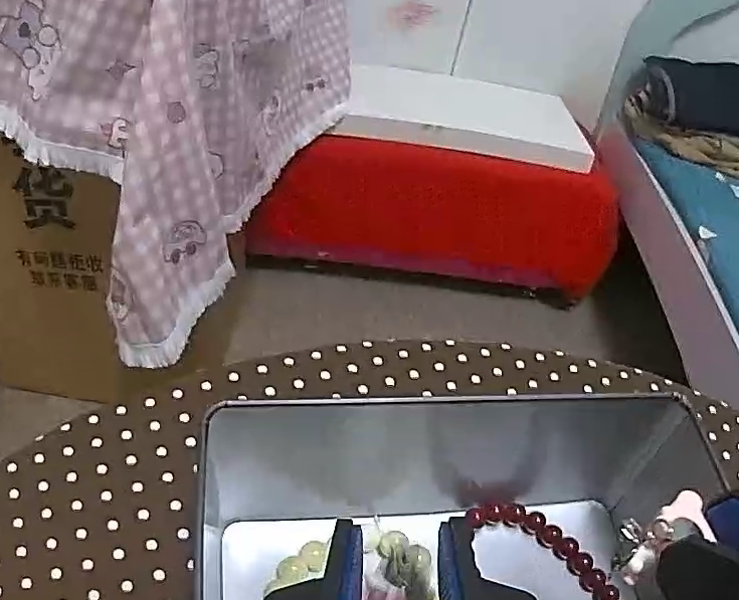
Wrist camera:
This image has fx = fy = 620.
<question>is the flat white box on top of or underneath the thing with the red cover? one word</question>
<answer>on</answer>
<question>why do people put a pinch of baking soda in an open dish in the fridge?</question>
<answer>it helps soak up bad smells.</answer>
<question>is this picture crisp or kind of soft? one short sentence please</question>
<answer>it's a bit soft and grainy, with fine details looking smudged.</answer>
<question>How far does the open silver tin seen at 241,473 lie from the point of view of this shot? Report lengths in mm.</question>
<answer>175 mm</answer>
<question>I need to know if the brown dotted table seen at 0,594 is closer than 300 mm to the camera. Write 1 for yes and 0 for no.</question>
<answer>1</answer>
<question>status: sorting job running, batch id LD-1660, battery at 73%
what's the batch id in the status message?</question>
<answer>it's LD-1660</answer>
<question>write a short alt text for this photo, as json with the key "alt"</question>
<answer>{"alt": "a gripper reaching into a metal box holding beaded jewelry, on a polka dot tablecloth in a room"}</answer>
